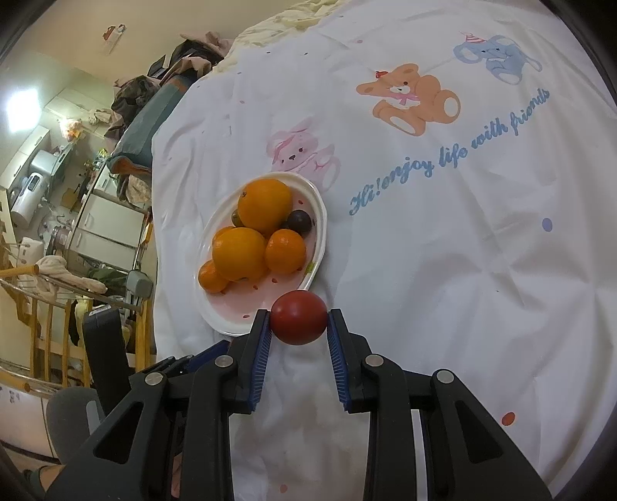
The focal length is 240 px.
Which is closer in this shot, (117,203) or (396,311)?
(396,311)

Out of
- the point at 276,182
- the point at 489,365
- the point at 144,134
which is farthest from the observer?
the point at 144,134

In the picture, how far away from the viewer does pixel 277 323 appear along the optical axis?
0.116 meters

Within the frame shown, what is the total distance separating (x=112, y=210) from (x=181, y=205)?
243.9 cm

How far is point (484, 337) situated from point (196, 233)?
38.6cm

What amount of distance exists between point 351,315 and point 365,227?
0.248ft

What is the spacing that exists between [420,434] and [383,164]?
22.0 cm

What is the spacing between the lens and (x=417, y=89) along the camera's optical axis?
19.9 cm

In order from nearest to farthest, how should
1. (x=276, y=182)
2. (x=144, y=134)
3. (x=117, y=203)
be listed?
(x=276, y=182), (x=144, y=134), (x=117, y=203)

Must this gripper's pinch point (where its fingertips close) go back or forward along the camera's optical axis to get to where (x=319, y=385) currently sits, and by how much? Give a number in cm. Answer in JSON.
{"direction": "forward", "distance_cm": 5.4}

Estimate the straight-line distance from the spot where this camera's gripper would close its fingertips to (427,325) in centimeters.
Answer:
9.0

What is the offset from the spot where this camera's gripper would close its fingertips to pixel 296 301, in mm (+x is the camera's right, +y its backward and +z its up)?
(-3, 13, 14)

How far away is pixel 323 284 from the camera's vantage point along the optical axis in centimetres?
21.3

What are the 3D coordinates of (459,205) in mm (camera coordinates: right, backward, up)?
(129, -157, 41)

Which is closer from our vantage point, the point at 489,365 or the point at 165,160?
the point at 489,365

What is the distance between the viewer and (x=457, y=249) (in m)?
0.150

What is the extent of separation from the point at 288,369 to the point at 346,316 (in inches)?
3.07

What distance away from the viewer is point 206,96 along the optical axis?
0.529 metres

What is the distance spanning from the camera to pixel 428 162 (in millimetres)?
177

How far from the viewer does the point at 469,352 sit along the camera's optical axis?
120mm

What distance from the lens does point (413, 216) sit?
0.168m

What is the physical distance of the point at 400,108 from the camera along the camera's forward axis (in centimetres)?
20.6

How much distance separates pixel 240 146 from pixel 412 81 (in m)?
0.276

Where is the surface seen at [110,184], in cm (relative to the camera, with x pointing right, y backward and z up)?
(-212.3, -194.8, 81.6)

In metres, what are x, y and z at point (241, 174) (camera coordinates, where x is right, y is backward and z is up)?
(-0.086, -0.335, 0.123)

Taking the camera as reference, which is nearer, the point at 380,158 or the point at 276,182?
the point at 380,158

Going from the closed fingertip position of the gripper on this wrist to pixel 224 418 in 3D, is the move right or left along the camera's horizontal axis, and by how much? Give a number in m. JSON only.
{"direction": "left", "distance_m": 0.023}
